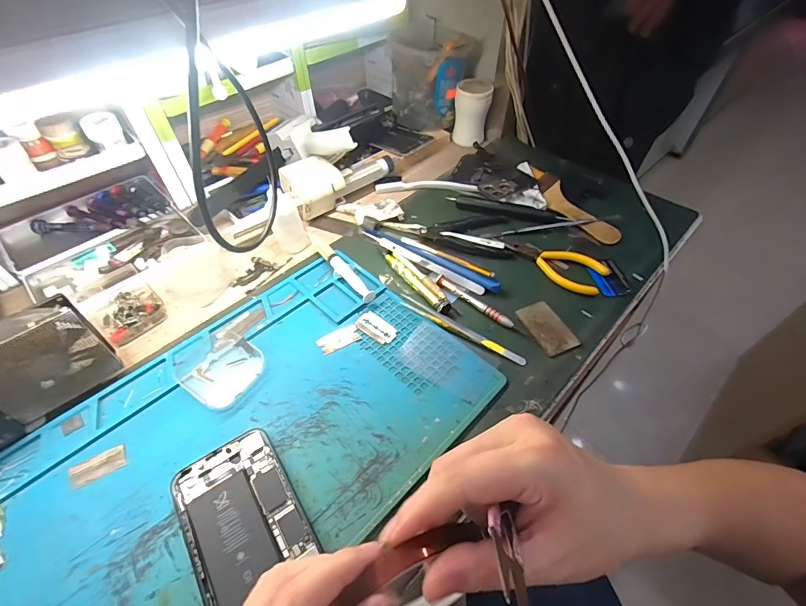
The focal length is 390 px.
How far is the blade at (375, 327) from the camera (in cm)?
38.9
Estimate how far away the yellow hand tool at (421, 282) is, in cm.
42.4
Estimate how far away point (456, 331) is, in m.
0.382
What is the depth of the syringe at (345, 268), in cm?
43.6
